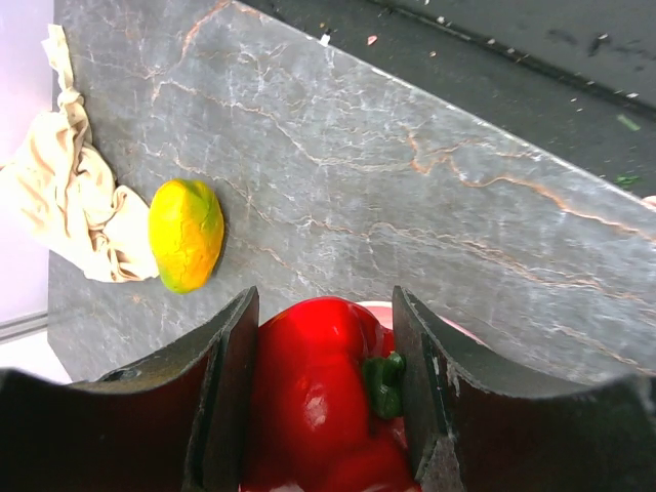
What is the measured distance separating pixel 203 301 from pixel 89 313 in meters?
0.316

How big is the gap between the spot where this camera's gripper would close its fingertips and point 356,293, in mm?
150

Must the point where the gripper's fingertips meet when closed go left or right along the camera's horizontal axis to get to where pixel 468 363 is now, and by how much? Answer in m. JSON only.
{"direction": "right", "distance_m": 0.029}

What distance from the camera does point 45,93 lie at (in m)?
0.570

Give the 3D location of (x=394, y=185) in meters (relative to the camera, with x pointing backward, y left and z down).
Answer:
(-0.262, -0.039, -0.041)

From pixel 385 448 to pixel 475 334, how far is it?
162mm

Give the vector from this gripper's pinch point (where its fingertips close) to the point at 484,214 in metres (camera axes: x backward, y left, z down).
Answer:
(-0.081, -0.088, -0.037)

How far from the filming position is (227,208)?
36.8 cm

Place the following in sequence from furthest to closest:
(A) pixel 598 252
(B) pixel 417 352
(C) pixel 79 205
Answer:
1. (C) pixel 79 205
2. (A) pixel 598 252
3. (B) pixel 417 352

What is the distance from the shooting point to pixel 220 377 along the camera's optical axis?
0.083 metres

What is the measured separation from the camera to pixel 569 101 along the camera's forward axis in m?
0.204

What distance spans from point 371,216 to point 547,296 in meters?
0.118

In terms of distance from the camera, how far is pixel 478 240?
0.235 meters

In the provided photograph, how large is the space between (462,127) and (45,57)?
1.968ft

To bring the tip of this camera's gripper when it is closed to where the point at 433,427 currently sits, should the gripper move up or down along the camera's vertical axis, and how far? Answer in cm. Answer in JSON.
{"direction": "down", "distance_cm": 2.0}

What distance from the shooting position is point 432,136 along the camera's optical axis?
24.0 centimetres

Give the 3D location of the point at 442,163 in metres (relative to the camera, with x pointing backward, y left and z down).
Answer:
(-0.239, -0.065, -0.050)

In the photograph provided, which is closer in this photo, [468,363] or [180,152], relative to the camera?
[468,363]

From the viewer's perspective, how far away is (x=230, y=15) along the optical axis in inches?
12.63

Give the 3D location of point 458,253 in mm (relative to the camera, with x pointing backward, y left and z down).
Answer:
(-244, -76, 4)

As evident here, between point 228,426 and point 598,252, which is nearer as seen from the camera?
point 228,426

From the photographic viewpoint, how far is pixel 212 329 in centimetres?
10.1

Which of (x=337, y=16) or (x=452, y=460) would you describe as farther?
(x=337, y=16)

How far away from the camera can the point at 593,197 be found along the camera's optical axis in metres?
0.196

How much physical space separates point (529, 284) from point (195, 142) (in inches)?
12.20

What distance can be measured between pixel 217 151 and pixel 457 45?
222 millimetres

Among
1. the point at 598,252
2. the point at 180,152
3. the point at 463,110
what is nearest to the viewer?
the point at 598,252
